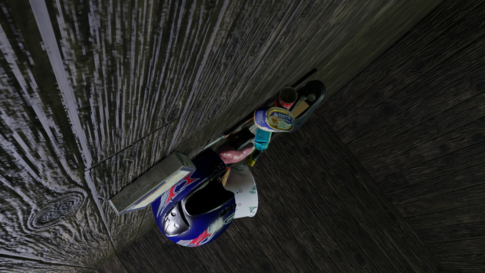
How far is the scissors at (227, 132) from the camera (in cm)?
102.7
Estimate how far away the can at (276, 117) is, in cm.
105.8
